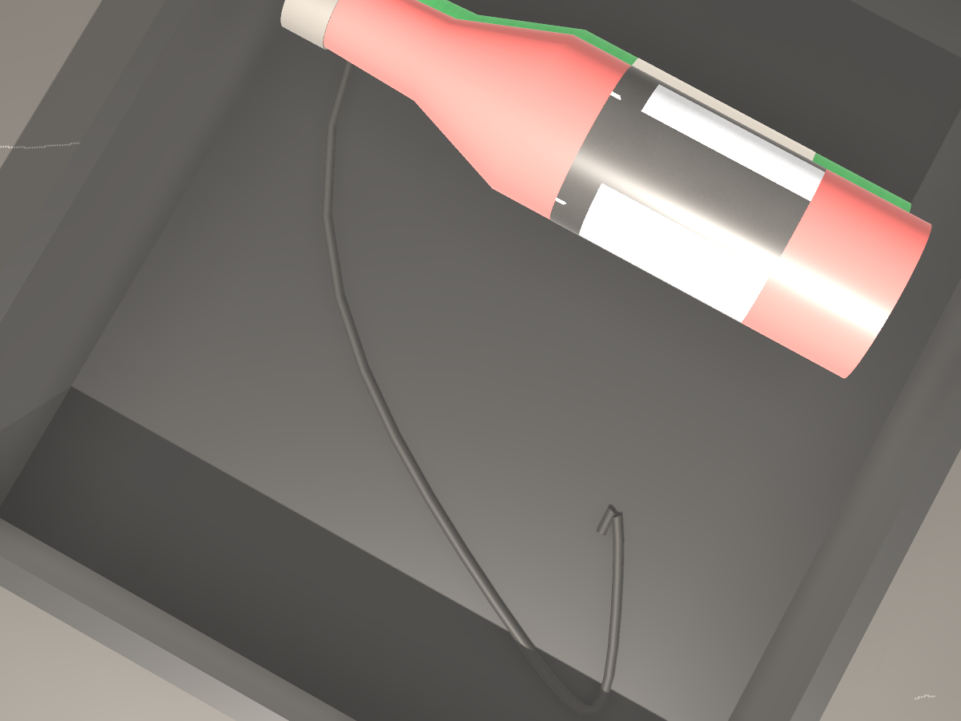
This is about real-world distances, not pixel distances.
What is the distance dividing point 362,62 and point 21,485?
216mm

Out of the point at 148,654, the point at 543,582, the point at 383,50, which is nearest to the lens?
the point at 148,654

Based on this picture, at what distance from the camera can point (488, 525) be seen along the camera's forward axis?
68.9 centimetres

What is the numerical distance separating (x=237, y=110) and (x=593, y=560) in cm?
22.6

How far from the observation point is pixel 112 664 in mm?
685

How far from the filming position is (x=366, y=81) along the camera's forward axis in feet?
2.341

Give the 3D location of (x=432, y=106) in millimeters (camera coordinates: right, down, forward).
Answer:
(-16, -87, 615)

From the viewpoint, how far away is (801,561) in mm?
687

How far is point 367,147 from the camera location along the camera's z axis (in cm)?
71.0

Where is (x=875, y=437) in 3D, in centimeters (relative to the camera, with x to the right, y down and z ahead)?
(15.3, 3.0, 69.3)

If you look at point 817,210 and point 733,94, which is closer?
point 817,210

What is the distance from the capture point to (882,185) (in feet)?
2.320

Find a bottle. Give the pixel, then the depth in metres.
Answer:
(643,171), 0.590 metres

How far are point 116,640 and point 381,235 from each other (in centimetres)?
20.9

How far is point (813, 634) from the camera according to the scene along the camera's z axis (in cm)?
60.4

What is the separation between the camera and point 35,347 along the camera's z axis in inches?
24.80

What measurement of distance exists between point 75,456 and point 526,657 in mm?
191

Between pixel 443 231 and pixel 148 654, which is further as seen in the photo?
pixel 443 231
